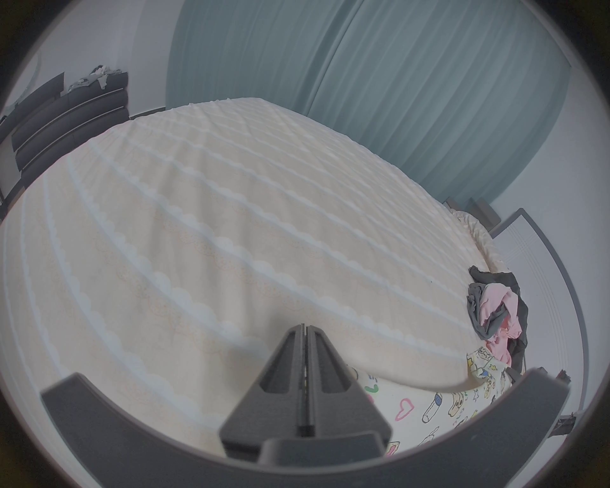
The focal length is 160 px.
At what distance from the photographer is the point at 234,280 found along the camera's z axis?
0.530 feet

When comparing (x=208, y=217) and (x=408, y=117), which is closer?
(x=208, y=217)

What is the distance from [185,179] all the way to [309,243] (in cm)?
22.1

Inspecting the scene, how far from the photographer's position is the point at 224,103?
0.552 m

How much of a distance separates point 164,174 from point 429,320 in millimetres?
514

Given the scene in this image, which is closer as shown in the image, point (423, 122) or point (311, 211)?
point (311, 211)

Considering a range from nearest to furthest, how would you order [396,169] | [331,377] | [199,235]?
[331,377], [199,235], [396,169]

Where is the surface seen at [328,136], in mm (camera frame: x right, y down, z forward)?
(111, -488, 663)

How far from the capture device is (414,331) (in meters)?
0.206

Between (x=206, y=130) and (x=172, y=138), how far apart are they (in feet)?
0.315

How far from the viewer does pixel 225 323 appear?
0.439 feet

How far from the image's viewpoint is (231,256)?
176 millimetres

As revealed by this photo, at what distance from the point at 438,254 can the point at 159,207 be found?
0.623 m

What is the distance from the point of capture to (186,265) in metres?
0.150

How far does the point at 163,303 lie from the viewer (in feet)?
0.390

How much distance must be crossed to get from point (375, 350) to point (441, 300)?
0.757ft

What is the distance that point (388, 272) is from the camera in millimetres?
262

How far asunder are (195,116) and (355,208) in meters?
0.567

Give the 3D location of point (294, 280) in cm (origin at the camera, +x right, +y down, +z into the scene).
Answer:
(-1.2, 4.2, 18.9)

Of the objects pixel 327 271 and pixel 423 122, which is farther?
pixel 423 122

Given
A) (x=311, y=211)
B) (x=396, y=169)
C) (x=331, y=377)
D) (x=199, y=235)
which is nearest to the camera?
(x=331, y=377)

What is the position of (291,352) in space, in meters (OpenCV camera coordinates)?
(-0.006, 0.050, 0.068)

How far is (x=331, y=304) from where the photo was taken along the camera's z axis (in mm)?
188
